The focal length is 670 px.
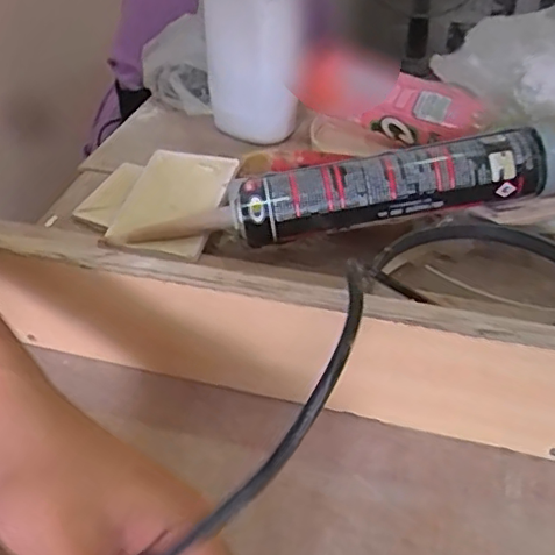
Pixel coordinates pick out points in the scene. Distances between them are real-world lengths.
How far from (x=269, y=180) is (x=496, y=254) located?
0.179 metres

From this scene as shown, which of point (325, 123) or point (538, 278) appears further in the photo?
point (325, 123)

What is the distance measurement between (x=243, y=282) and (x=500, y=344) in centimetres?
14.1

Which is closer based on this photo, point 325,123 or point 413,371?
point 413,371

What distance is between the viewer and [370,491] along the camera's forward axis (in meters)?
0.371

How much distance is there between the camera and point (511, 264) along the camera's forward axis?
0.507m

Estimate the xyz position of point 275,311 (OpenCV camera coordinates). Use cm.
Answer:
(-0.1, 1.9, 37.0)

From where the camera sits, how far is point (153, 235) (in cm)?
50.1

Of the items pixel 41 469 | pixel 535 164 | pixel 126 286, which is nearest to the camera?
pixel 41 469

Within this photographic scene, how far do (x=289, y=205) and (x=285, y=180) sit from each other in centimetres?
1.8

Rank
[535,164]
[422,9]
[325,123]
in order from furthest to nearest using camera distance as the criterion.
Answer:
1. [422,9]
2. [325,123]
3. [535,164]

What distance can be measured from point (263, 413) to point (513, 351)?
0.514ft

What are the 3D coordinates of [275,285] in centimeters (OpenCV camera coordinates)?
(-0.1, 0.5, 37.6)

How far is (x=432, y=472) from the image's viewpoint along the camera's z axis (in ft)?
1.239

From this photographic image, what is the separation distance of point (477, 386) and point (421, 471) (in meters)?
0.059

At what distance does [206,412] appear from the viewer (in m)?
0.413

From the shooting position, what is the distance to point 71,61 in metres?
1.379

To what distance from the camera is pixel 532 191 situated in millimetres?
492

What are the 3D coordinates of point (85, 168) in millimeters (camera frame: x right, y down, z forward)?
(-189, -108, 656)

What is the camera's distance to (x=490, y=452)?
1.274 feet

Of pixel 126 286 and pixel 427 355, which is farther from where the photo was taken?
pixel 126 286

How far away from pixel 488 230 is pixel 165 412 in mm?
269

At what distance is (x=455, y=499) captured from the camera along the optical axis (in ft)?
1.194
